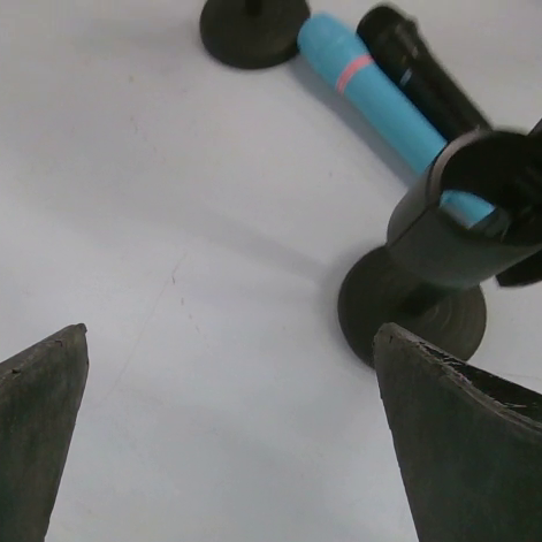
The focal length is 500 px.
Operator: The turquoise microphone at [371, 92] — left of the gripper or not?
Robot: No.
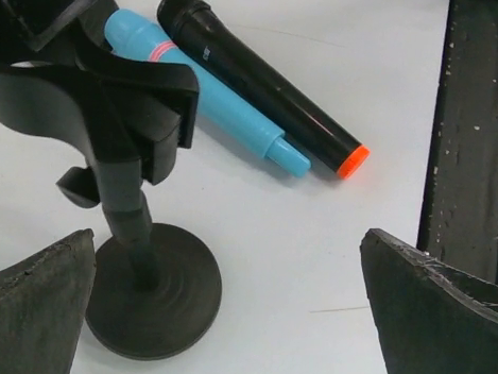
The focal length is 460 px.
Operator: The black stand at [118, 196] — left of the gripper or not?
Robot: Yes.
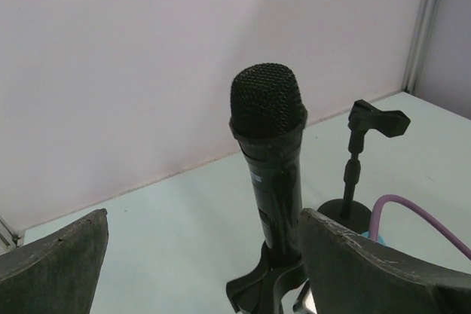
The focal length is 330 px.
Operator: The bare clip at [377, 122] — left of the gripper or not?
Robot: No.
